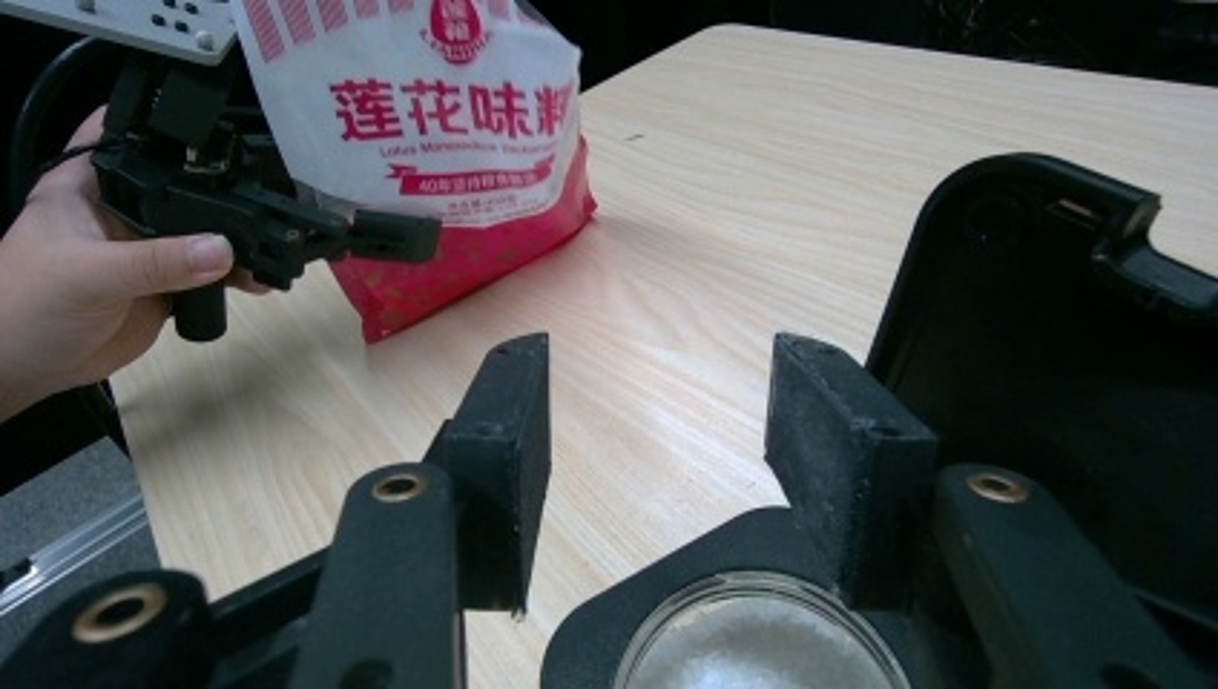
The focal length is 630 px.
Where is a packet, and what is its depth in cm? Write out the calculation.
Position in the image: (420, 90)
Edges: (294, 177), (578, 51)
Size in the image = sqrt((578 - 294)^2 + (177 - 51)^2) = 311 px
Actual size ≈ 13.6 cm
Depth = focal length * actual size / size in the image = 630 * 13.6 / 311 = 27.5 cm
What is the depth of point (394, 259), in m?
0.294
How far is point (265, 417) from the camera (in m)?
0.328
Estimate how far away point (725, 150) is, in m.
0.437
